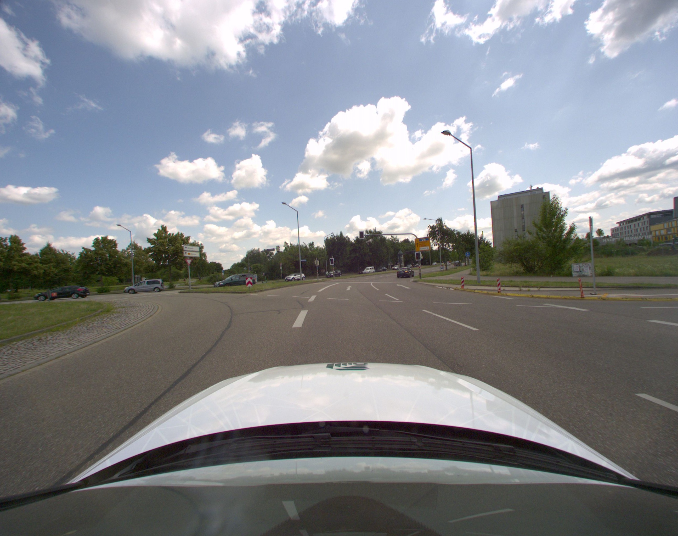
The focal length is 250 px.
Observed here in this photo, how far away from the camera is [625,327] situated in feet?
17.7

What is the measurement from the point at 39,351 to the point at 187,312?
525 centimetres

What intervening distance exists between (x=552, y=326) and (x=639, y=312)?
3297 millimetres

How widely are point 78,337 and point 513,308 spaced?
12.3m

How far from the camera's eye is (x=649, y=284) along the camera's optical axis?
1163 cm

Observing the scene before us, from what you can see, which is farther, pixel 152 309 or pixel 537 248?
pixel 537 248

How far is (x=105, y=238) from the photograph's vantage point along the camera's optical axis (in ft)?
132

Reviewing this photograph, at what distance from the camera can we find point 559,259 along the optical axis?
67.4 feet

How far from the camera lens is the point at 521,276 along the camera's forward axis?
21893mm

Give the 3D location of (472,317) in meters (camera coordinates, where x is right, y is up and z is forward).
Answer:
(3.56, -1.39, 7.01)

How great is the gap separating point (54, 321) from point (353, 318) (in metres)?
9.68

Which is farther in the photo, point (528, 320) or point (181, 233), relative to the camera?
point (181, 233)

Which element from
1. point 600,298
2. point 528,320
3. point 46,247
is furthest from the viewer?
point 46,247

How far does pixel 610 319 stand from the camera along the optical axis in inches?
240

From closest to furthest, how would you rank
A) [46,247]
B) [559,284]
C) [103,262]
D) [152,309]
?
1. [152,309]
2. [559,284]
3. [103,262]
4. [46,247]

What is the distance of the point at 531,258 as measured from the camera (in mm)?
22929

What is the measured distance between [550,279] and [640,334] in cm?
1433

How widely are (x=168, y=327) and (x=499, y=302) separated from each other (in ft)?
36.6

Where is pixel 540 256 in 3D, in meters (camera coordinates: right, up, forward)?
(16.74, 0.83, 21.63)

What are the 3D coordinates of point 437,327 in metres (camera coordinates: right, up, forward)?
(2.22, -1.42, 6.00)

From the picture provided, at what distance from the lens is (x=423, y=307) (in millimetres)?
9075

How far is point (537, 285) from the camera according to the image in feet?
45.0

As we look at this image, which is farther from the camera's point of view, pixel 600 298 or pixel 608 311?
pixel 600 298
